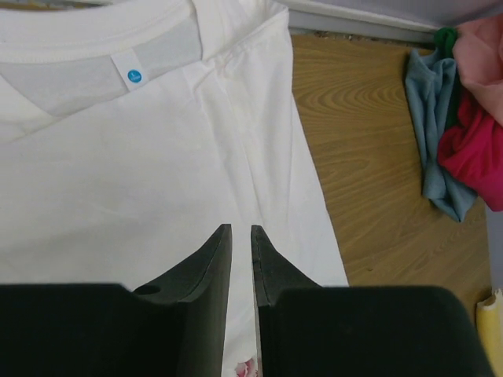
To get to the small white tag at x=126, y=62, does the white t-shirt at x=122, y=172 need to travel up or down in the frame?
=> Up.
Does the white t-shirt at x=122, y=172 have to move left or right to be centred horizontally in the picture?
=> Right.
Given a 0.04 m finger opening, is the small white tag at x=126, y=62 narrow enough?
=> Yes.
